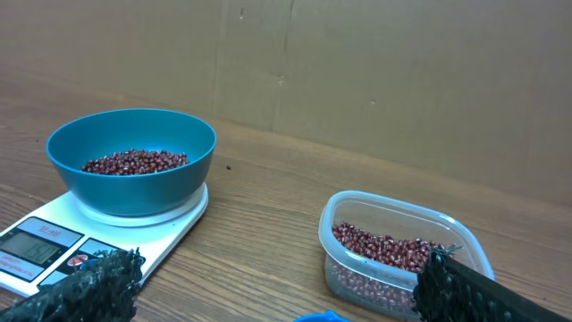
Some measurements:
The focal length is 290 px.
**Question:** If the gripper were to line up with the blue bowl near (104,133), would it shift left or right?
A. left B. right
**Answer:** A

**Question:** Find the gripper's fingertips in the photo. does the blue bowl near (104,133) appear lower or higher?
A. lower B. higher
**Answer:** B

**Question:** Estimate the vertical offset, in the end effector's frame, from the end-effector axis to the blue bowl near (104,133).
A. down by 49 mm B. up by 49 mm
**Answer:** A

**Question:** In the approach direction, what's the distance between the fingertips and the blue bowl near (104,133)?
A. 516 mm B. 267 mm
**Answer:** B

